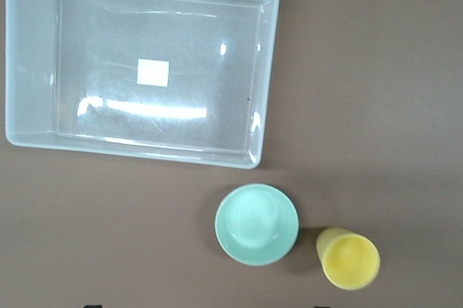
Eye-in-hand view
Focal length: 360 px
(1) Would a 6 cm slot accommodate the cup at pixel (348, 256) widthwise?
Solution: no
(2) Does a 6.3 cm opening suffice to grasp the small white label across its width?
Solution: yes
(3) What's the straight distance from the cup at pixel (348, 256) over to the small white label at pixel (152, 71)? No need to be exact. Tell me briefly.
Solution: I'd say 40 cm.
